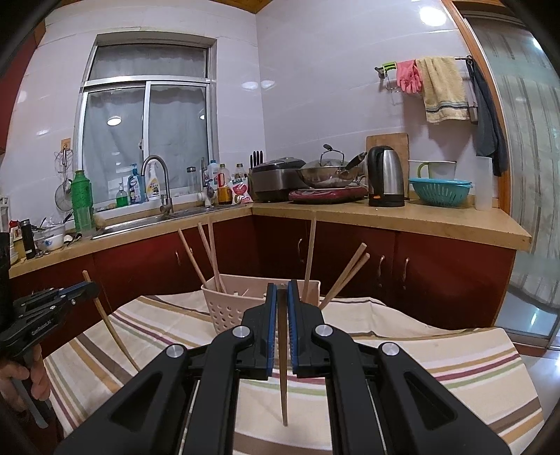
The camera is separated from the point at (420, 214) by 549 mm.
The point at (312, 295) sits 324 mm from the camera.
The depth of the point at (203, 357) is 69 mm.
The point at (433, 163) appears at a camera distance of 697 mm.
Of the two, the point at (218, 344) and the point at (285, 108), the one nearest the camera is the point at (218, 344).
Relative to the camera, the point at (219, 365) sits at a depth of 61 mm.
